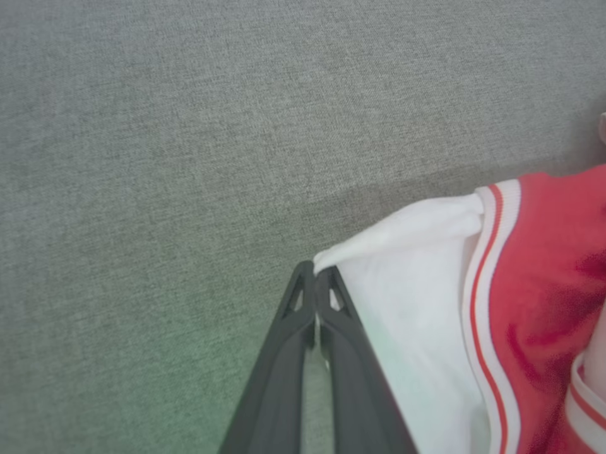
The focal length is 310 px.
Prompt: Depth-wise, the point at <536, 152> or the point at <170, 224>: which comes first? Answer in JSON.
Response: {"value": "point at <170, 224>"}

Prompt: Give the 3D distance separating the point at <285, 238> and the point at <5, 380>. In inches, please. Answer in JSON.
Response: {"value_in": 4.9}

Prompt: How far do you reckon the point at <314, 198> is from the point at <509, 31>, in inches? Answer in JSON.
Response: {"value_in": 7.1}

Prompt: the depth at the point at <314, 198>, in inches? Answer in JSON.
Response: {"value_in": 5.9}

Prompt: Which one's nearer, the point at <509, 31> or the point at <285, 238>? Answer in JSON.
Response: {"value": "point at <285, 238>"}

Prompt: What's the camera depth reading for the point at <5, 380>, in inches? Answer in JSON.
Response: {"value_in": 4.7}

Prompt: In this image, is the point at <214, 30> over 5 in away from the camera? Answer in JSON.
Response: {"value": true}

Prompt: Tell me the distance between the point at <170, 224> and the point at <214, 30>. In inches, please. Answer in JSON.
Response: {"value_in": 4.2}

